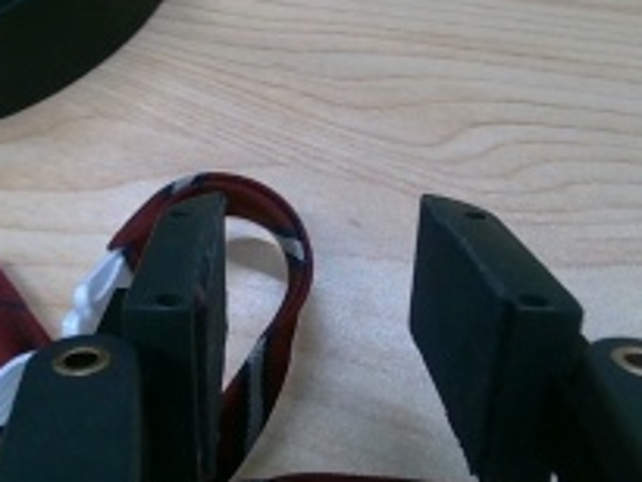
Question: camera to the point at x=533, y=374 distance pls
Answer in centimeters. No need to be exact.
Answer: ~8 centimeters

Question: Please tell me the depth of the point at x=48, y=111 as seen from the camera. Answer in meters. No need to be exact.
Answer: ~0.18 meters

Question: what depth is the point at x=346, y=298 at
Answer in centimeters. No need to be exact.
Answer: ~15 centimeters

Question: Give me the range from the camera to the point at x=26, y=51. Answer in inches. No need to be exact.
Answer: ~6 inches

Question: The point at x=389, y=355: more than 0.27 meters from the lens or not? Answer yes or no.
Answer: no

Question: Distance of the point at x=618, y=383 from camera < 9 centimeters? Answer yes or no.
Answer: yes

